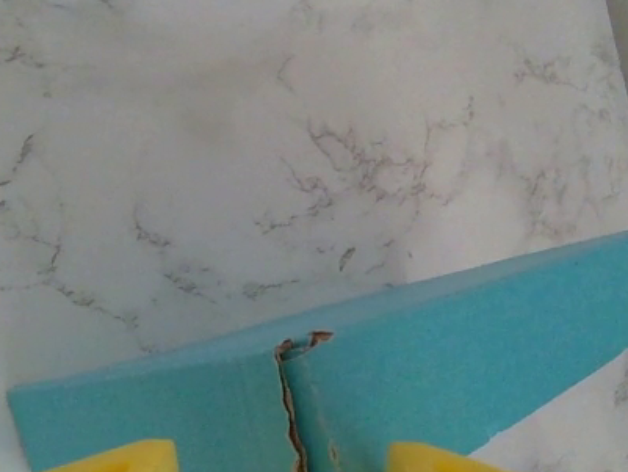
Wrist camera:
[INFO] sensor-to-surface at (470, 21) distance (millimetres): 399
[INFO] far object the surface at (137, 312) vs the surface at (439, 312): surface at (137, 312)
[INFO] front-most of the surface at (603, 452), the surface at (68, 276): surface at (68, 276)
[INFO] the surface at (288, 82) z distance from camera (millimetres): 279
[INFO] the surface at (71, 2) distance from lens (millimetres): 211
